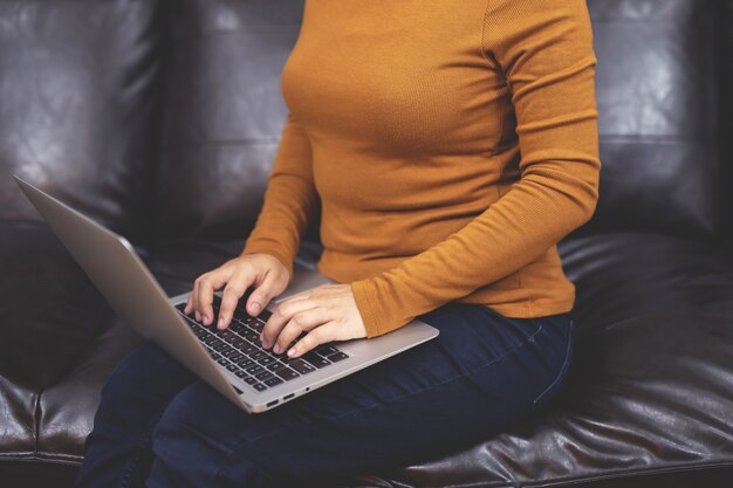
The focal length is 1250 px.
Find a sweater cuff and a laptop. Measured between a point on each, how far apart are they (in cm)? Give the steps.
Sweater cuff: pixel (368, 307), depth ≈ 138.7 cm
Laptop: pixel (210, 343), depth ≈ 142.9 cm
Offset in the image plane ≈ 18.6 cm
Depth offset = 142.9 - 138.7 = 4.2 cm
Distance = sqrt(offset in the image plane^2 + depth offset^2) = sqrt(18.6^2 + 4.2^2) = 19.1 cm
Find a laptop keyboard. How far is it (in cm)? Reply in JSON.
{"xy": [252, 351], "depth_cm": 138.9}
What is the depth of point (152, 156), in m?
2.12
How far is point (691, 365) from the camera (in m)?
1.52
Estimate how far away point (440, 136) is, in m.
1.43
